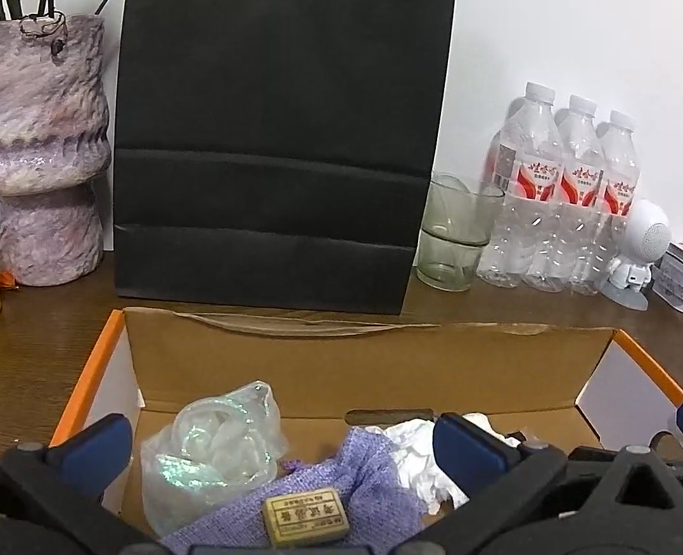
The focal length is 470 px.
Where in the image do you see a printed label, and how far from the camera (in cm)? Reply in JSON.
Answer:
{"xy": [306, 517], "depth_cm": 17.2}

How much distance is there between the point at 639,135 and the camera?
0.515 meters

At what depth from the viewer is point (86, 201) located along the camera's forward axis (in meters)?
0.382

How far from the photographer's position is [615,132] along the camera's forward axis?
1.567 feet

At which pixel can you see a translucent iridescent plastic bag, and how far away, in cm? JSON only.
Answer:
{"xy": [217, 460], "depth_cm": 18.3}

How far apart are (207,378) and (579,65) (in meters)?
0.516

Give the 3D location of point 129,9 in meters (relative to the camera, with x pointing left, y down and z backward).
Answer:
(0.152, -0.206, -0.290)

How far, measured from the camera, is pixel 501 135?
0.481 metres

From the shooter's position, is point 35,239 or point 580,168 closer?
point 35,239

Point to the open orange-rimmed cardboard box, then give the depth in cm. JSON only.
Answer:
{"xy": [413, 377], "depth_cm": 28.1}

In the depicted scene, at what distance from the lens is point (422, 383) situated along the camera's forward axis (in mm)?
284

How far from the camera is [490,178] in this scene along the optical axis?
49.8 cm

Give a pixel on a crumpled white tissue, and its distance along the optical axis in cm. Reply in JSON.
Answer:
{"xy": [413, 447], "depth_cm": 23.3}

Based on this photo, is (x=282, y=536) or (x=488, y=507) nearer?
(x=488, y=507)

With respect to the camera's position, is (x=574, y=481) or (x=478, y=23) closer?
(x=574, y=481)

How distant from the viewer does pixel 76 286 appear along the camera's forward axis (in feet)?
1.253

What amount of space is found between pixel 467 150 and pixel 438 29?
0.637ft

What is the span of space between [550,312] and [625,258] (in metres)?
0.164

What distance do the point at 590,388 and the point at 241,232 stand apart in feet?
0.981

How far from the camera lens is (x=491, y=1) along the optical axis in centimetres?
42.5

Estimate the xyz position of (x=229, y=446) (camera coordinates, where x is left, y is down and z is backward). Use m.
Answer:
(0.046, 0.072, -0.188)

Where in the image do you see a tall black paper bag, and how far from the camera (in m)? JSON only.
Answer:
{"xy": [280, 130], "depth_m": 0.349}

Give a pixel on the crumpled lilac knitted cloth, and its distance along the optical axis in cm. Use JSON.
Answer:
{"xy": [369, 485], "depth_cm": 19.3}
